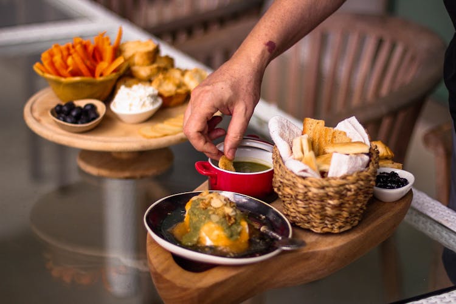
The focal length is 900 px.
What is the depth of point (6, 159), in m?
1.652
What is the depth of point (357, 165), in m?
1.251
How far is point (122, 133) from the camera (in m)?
1.627
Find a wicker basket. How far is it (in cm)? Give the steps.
Position in the image: (324, 196)
Edge pixels: (278, 196), (371, 197)
Apparent size = sqrt((371 - 278)^2 + (197 - 196)^2) = 93 px
True size ≈ 13.0 cm
Distance from the camera = focal length * true size / apparent size = 900 * 13.0 / 93 = 125.8 cm
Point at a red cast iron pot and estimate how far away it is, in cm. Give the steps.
Position in the image: (240, 178)
Edge pixels: (200, 173), (272, 164)
Apparent size = sqrt((272 - 200)^2 + (173 - 164)^2) = 73 px
True size ≈ 11.1 cm
Distance from the camera = focal length * true size / apparent size = 900 * 11.1 / 73 = 136.8 cm
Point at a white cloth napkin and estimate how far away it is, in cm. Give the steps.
Position in the image: (337, 161)
Edge pixels: (273, 140), (368, 156)
Apparent size = sqrt((368 - 273)^2 + (156 - 140)^2) = 96 px
True size ≈ 13.8 cm
Distance from the camera = focal length * true size / apparent size = 900 * 13.8 / 96 = 129.4 cm
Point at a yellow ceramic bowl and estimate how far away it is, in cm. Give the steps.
Position in the image: (82, 86)
Edge pixels: (49, 86), (115, 83)
Apparent size = sqrt((115 - 49)^2 + (86 - 83)^2) = 66 px
True size ≈ 12.4 cm
Distance from the camera = focal length * true size / apparent size = 900 * 12.4 / 66 = 169.1 cm
